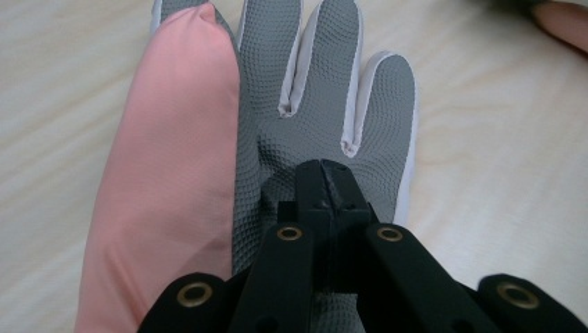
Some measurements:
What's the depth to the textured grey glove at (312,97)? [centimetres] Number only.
13.0

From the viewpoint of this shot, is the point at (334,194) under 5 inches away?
yes

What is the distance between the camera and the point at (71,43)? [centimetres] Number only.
14.7

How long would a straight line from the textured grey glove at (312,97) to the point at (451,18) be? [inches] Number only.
4.2

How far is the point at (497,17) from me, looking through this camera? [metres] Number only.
0.174

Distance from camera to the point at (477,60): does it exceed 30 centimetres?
no

